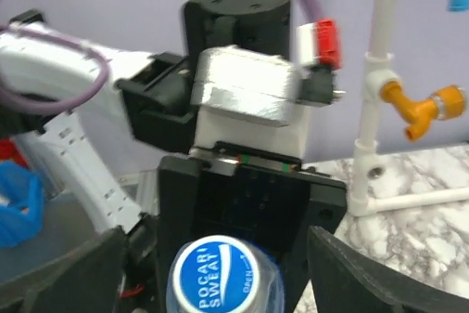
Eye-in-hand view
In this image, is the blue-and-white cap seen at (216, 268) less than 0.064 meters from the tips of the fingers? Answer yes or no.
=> yes
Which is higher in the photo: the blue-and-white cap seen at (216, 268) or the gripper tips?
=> the gripper tips
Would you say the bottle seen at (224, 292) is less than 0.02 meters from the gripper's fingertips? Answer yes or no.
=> no
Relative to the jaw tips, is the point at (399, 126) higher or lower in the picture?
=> higher
